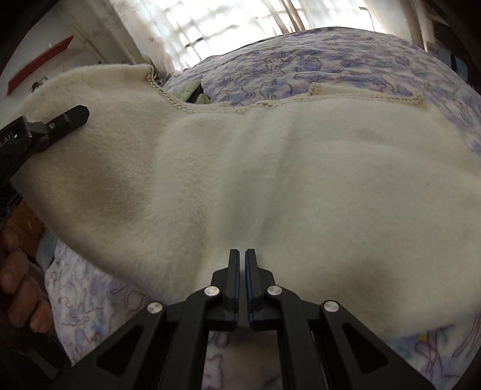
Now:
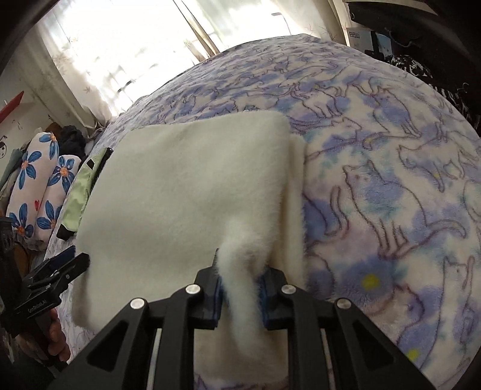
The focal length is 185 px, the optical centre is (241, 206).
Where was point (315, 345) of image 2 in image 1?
on the gripper
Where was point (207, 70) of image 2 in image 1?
[305, 41]
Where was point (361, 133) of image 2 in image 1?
out of view
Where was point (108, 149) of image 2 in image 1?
[200, 85]
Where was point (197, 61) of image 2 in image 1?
[281, 33]
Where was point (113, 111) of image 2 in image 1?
[177, 65]
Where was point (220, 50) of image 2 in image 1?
[307, 27]
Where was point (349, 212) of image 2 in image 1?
out of view
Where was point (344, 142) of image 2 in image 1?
out of view
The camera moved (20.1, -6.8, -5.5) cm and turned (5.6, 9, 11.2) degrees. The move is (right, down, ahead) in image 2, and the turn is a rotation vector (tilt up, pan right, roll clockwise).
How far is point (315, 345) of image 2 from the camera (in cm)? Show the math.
In image 1: it moves with the camera, so can't triangulate
Estimated depth ≈ 4.4 cm
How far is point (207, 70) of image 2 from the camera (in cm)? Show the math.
In image 1: (305, 41)
Lens distortion: too large to triangulate
Estimated depth ≈ 63.9 cm
